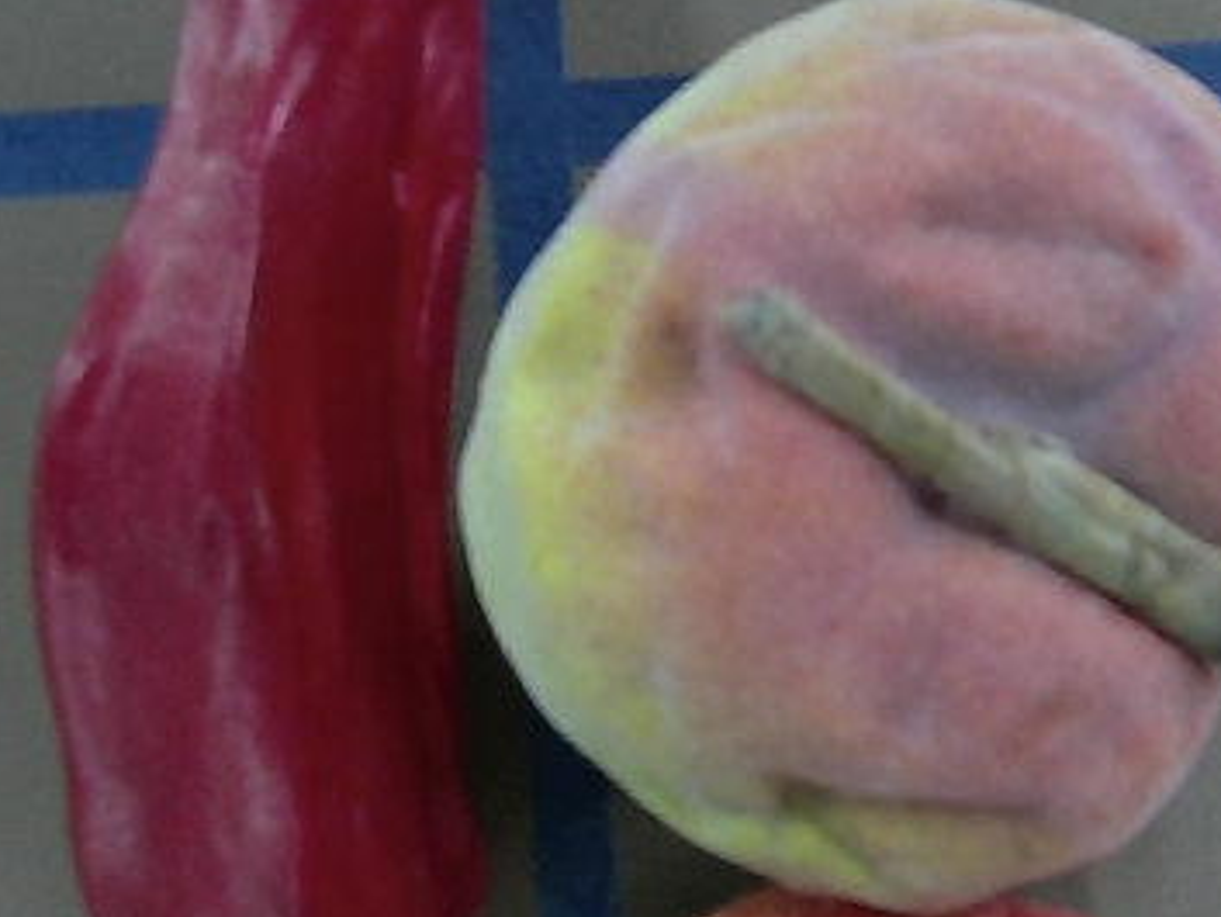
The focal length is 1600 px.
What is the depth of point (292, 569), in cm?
15.6
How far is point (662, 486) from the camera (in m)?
0.122
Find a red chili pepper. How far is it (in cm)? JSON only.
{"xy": [240, 520], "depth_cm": 15.4}
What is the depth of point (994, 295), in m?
0.122
